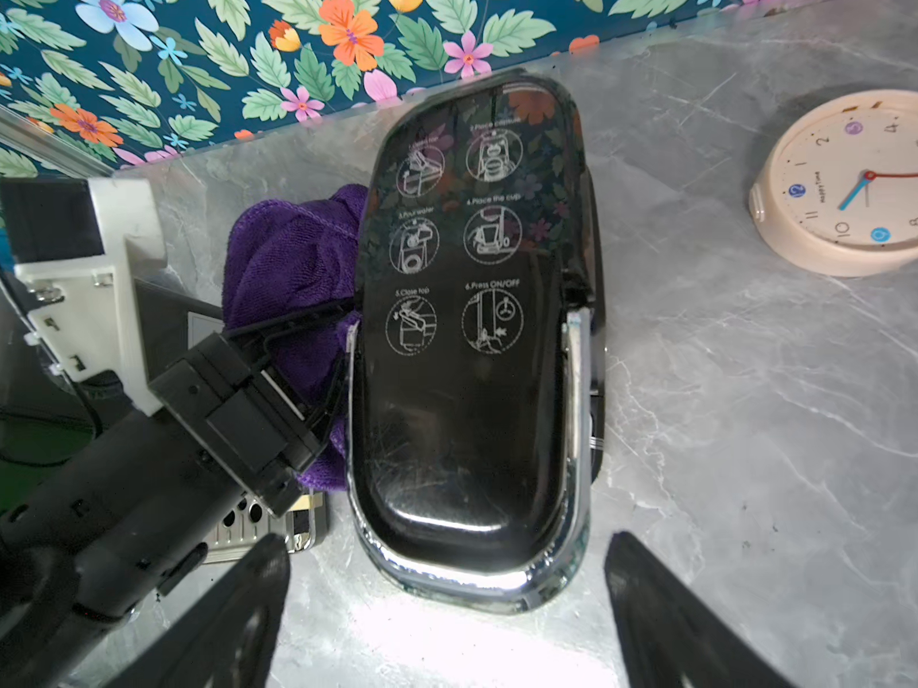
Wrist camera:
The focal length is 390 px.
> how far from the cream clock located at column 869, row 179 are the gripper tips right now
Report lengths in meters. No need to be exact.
0.39 m
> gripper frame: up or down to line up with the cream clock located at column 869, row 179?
up
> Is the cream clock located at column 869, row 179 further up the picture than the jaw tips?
yes
